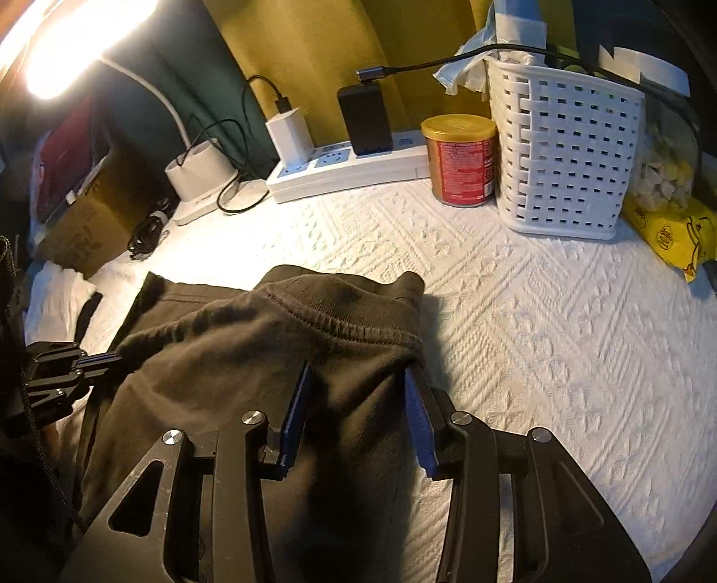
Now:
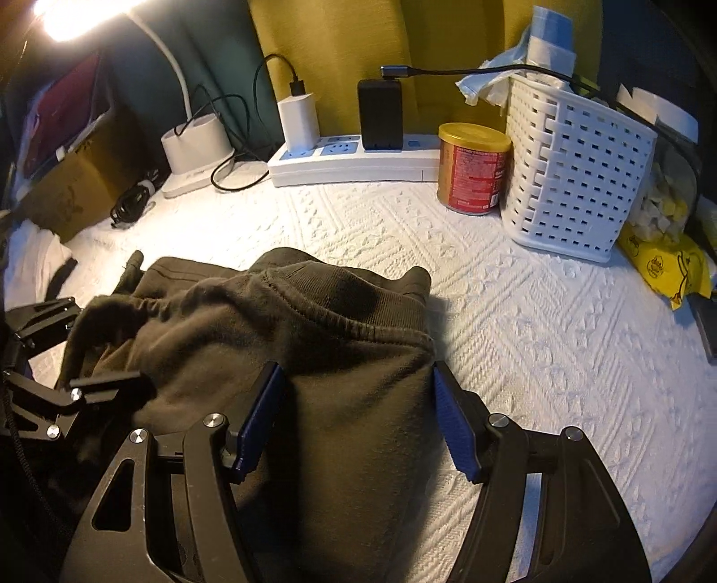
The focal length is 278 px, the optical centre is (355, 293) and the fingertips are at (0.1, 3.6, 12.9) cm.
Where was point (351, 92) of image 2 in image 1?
[335, 101]
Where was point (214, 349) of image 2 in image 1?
[225, 363]
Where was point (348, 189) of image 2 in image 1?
[345, 197]
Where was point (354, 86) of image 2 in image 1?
[335, 95]
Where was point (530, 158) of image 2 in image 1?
[512, 142]
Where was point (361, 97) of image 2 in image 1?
[343, 105]
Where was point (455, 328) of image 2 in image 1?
[450, 326]
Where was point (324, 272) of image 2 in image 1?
[317, 281]
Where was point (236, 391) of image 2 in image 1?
[246, 400]
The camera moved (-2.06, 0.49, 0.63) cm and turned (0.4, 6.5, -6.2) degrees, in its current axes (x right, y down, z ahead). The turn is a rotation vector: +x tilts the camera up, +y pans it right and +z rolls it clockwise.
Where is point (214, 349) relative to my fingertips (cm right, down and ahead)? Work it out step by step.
In image 1: (225, 363)
Lens distortion: noticeable, but triangulation still works here
Without the rotation = (225, 363) rotated by (-0.4, -6.5, 6.2) degrees = (176, 352)
Disparity in x = 176 − 214 = -38 px
Pixels from centre = 176 − 355 = -179 px
Depth = (focal length × move right − pixels from centre × move ahead) / disparity = (278 × (-2.06) − (-179) × 0.63) / (-38) = (-572.68 − (-112.77)) / (-38) = -459.91 / (-38) = 12.1 cm
Right of the camera ≈ -6.9 cm
Down from the camera ≈ 2.7 cm
Offset = (right, down, depth) − fingertips = (-6.9, 2.7, 12.1) − (0.1, 3.6, 12.9) = (-7.0, -0.9, -0.8) cm
Would closing now pinch that exact spot? no
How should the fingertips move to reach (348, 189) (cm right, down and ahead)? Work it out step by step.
In image 1: (345, 197)
Lens distortion: small
Without the rotation = (345, 197) rotated by (-0.4, -6.5, 6.2) degrees = (324, 196)
Disparity in x = 324 − 348 = -24 px
Pixels from centre = 324 − 355 = -31 px
Depth = (focal length × move right − pixels from centre × move ahead) / disparity = (278 × (-2.06) − (-31) × 0.63) / (-24) = (-572.68 − (-19.53)) / (-24) = -553.15 / (-24) = 23.0 cm
Right of the camera ≈ -0.6 cm
Down from the camera ≈ -9.0 cm
Offset = (right, down, depth) − fingertips = (-0.6, -9.0, 23.0) − (0.1, 3.6, 12.9) = (-0.7, -12.6, 10.1) cm
Would closing now pinch that exact spot? no
